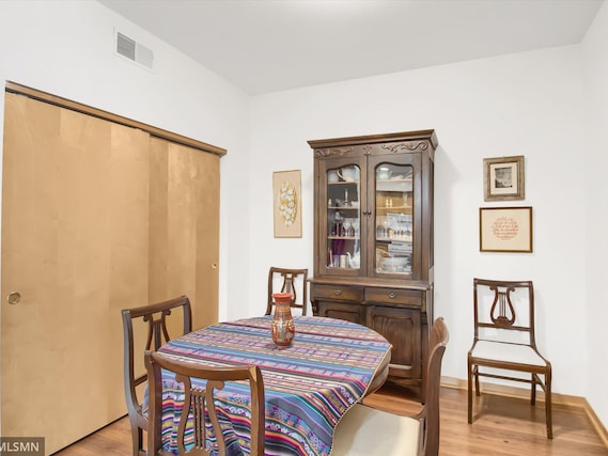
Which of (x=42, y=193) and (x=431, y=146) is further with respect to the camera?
(x=431, y=146)

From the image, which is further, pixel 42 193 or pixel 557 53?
pixel 557 53

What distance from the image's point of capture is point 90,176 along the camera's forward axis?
232cm

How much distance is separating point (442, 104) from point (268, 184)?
1893 mm

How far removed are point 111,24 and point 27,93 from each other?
2.56ft

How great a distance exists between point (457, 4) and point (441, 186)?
4.55 ft

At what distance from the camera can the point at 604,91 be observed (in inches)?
87.1

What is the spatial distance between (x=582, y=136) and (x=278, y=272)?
2.86 metres

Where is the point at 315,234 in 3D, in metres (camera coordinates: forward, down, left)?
(3.08, 0.06, -0.11)

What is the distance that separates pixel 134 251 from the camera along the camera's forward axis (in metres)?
2.58

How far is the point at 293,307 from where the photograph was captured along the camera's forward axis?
11.4ft

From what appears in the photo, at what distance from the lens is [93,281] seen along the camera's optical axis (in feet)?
7.65

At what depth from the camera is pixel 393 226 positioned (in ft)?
9.50

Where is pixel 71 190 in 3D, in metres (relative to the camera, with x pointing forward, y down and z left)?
(2.21, -0.23, 1.44)

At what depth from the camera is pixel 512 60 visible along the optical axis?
9.30ft

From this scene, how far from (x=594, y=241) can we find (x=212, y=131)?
10.7 ft

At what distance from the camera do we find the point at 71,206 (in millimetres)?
2212

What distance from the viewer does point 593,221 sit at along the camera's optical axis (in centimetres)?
244

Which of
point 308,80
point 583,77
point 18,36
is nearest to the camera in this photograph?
point 18,36

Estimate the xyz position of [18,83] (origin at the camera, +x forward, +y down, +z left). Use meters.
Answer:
(1.93, -0.78, 1.53)

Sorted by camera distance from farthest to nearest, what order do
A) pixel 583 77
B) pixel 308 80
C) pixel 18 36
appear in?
pixel 308 80
pixel 583 77
pixel 18 36

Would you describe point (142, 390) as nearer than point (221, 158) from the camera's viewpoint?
Yes

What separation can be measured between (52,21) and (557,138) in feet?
11.7
